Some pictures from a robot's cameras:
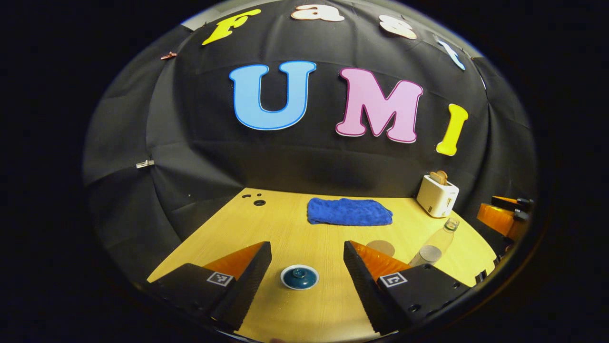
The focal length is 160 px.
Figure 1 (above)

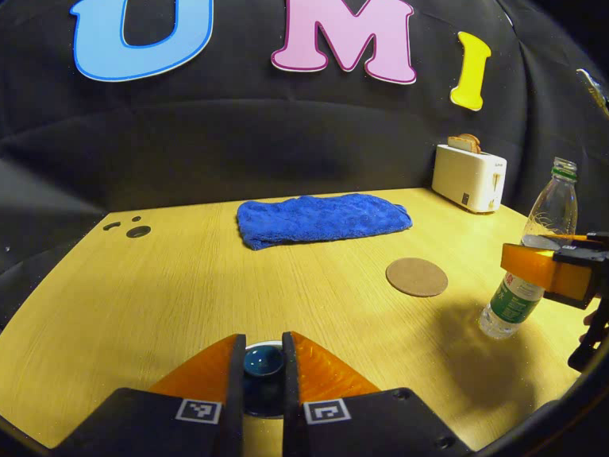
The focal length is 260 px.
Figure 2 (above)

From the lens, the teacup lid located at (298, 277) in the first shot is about 25 cm away.
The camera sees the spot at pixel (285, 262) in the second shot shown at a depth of 37 cm.
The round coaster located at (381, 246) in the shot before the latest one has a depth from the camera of 38 cm.
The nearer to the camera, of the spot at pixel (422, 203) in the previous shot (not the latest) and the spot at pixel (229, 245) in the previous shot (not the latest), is the spot at pixel (229, 245) in the previous shot (not the latest).
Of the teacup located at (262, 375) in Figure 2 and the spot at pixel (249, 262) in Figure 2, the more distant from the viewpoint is the spot at pixel (249, 262) in Figure 2.
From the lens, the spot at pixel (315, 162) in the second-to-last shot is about 62 cm away.
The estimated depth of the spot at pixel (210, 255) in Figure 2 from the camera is 38 cm.
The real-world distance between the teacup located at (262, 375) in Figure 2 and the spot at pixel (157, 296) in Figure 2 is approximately 24 cm.
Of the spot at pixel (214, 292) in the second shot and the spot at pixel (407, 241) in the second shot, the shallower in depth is the spot at pixel (214, 292) in the second shot.
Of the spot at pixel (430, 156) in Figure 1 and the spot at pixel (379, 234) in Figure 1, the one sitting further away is the spot at pixel (430, 156) in Figure 1.
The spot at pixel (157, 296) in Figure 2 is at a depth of 28 cm.
